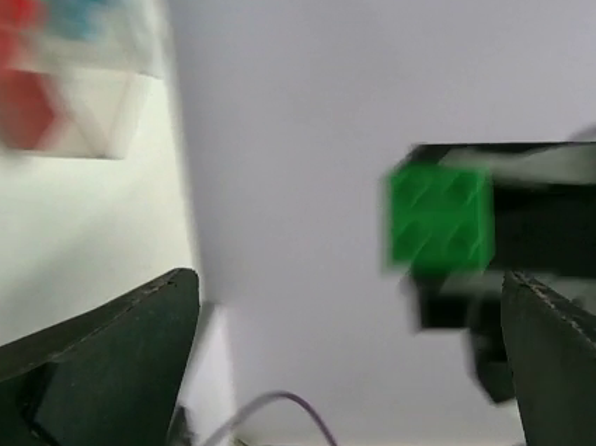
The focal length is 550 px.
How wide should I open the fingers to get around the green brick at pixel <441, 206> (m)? 0.031 m
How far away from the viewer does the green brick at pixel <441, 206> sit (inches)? 6.7 in
